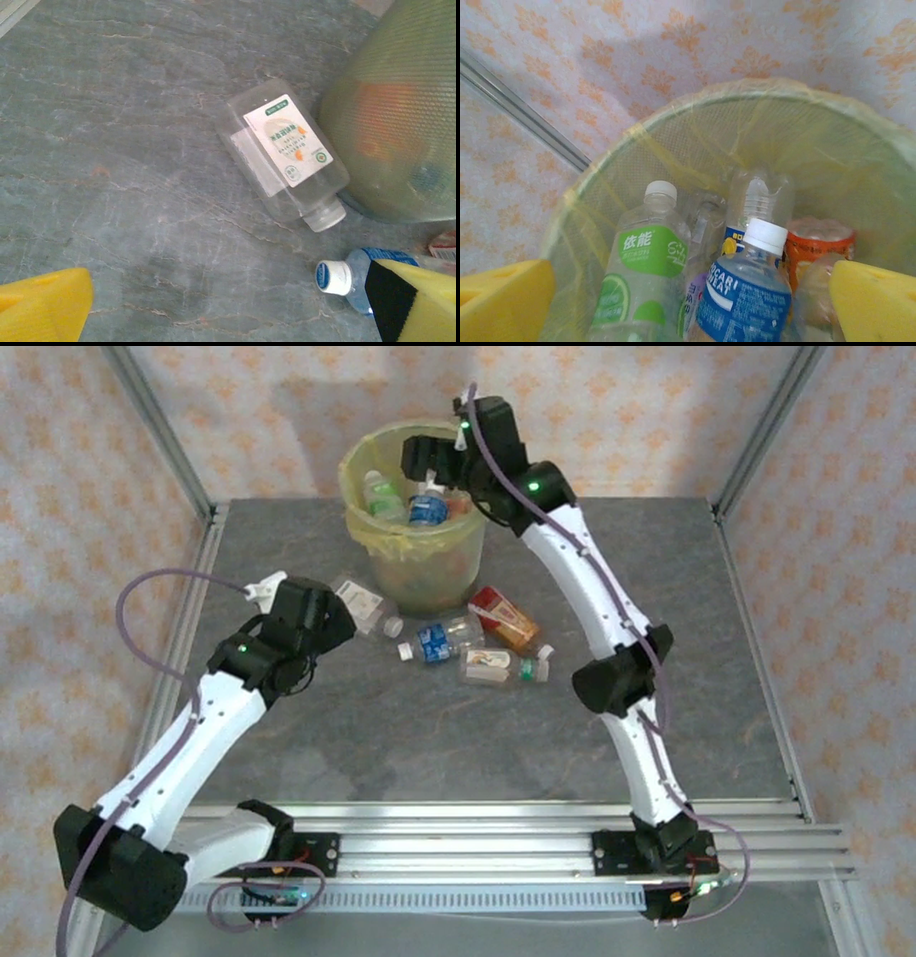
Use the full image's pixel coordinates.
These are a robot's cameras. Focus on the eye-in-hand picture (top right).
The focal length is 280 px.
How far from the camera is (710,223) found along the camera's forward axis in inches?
13.32

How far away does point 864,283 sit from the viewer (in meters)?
0.08

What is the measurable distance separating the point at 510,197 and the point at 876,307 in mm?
674

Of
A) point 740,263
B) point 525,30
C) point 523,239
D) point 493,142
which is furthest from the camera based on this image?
point 523,239

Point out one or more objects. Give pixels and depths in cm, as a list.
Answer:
- bin (830, 163): 20.9 cm

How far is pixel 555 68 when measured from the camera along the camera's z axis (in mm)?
450

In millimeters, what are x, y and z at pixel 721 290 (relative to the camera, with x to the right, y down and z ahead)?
(22, 85, 194)

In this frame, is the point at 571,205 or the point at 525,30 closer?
the point at 571,205

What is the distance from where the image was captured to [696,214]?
339 millimetres

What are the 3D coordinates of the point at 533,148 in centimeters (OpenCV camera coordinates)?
(-35.6, -4.7, 62.6)

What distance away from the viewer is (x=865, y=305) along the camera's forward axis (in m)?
0.08

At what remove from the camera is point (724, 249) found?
0.27 meters

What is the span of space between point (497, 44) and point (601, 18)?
229 mm

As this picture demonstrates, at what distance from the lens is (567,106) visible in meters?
0.54

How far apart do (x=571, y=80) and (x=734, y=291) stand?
42.9 cm

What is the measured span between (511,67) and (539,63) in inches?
2.92

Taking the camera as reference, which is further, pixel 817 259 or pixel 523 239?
pixel 523 239

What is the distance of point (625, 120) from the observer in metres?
0.52
